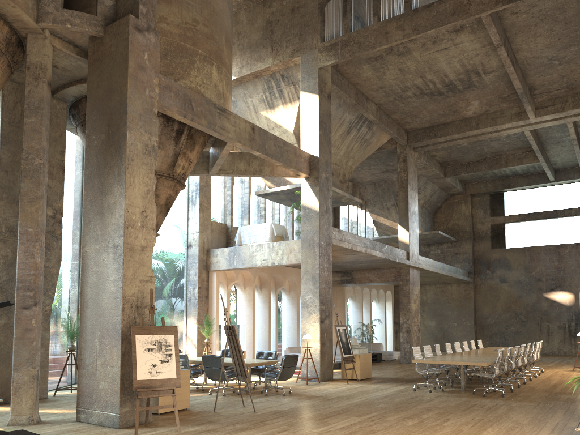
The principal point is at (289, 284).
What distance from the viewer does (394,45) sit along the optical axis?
1398cm

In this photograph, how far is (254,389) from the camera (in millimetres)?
11936

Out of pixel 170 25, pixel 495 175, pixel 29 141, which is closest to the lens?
pixel 29 141

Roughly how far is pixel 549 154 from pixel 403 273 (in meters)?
9.73

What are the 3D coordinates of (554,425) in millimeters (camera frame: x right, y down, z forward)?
(4105, 2175, 7717)

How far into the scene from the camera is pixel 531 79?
15921 mm

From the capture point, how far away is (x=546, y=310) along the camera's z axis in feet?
83.5

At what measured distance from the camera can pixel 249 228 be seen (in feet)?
54.0

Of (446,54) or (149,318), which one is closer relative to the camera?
(149,318)

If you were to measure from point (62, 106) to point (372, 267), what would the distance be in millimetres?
12980

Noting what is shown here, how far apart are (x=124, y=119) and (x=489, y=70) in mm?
12223

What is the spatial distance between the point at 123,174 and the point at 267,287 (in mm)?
11426

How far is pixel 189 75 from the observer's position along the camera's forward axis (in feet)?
34.1

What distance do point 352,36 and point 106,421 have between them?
11.6 metres

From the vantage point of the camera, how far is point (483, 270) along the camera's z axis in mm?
27316

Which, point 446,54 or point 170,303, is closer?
point 446,54

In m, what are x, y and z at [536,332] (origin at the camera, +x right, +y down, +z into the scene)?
(12.71, 2.44, 25.65)

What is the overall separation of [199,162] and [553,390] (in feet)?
35.1

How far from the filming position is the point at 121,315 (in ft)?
24.7

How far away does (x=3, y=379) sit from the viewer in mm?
9751

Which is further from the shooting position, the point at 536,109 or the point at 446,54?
the point at 536,109

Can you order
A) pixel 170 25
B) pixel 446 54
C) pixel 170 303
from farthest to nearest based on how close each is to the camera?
1. pixel 170 303
2. pixel 446 54
3. pixel 170 25

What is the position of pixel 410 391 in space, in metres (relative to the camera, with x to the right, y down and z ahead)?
(2.83, 2.48, 11.63)
